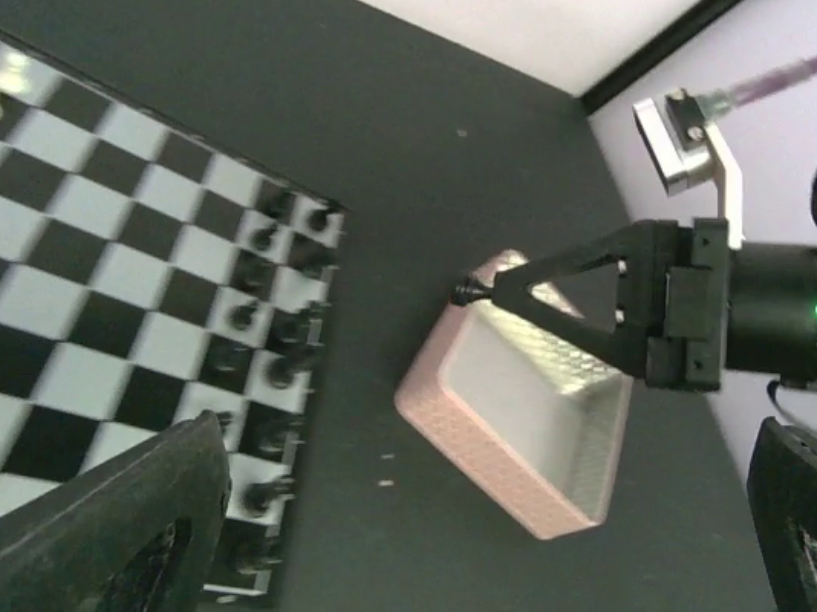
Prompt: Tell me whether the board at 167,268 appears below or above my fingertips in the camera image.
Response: In the camera image, the board at 167,268 is above the fingertips.

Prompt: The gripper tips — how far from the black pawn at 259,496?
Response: Around 26.6cm to the black pawn at 259,496.

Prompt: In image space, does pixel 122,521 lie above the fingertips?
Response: No.

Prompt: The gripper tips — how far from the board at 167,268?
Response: Around 31.0cm to the board at 167,268.

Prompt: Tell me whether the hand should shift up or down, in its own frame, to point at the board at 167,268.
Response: It's down in the gripper's frame.

